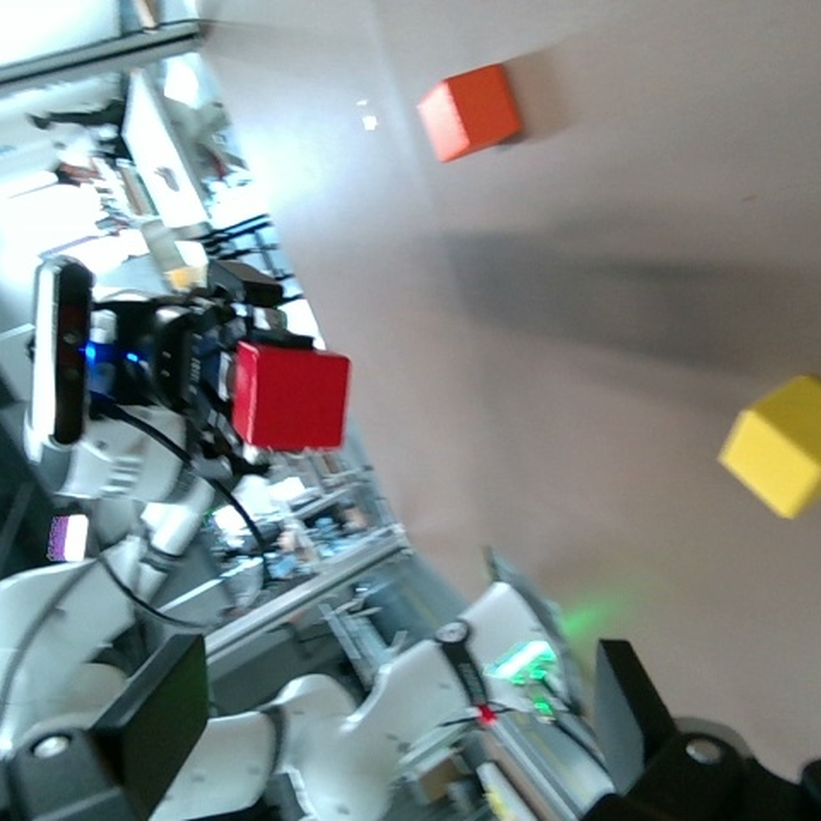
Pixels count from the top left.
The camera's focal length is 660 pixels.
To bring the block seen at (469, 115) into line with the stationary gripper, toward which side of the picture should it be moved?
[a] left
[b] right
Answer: a
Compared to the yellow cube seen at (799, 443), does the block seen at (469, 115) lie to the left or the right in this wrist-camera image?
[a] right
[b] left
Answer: b
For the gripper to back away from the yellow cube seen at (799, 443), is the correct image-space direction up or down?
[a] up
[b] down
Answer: b
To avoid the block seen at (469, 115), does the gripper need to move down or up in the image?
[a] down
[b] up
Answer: a
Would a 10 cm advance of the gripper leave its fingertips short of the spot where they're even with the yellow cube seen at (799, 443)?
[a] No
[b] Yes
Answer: b
